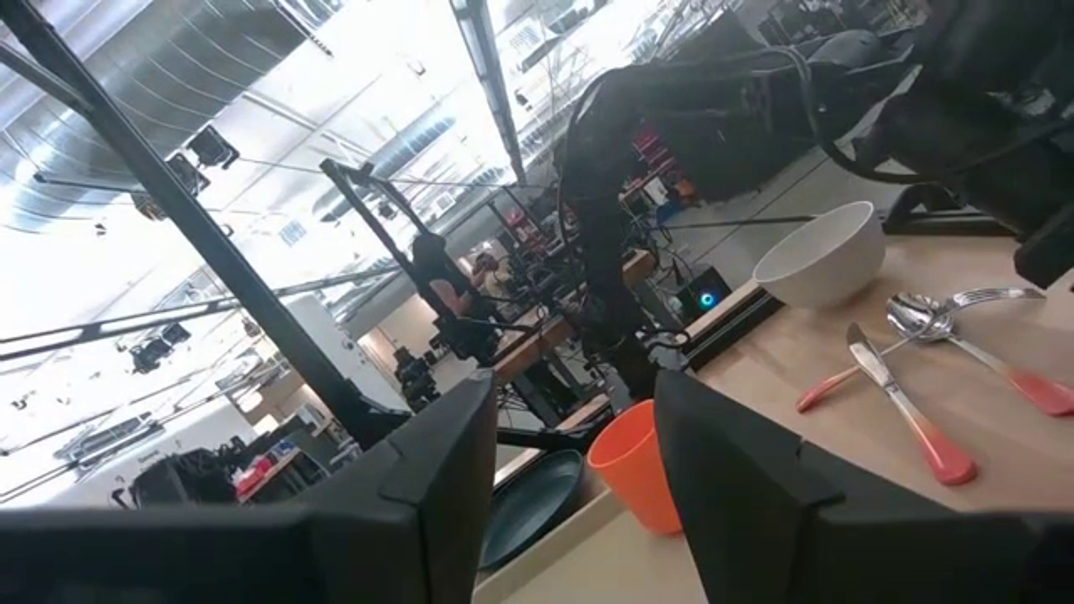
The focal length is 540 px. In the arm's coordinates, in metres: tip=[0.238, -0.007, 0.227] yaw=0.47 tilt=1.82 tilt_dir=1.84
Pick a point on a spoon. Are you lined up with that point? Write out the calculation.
Spoon: at (1049, 395)
Spot straight below the gripper: below the picture
Gap right in the picture ≈ 0.208 m
Gap up in the picture ≈ 0.223 m
Picture right, in the arm's axes = (cos(yaw), sin(yaw)) = (cos(0.47), sin(0.47)) = (0.892, 0.453)
Picture up, in the arm's axes = (-sin(yaw), cos(yaw)) = (-0.453, 0.892)
Move = gap right × picture right + gap up × picture up = 0.208 × (0.892, 0.453) + 0.223 × (-0.453, 0.892) = (0.085, 0.293) m
New position = tip + move = (0.238, -0.007) + (0.085, 0.293) = (0.323, 0.286) m
Length of the move = √(0.085² + 0.293²) = 0.305 m
Lined up (within 0.02 m)? 0.305 ≥ 0.02, so no
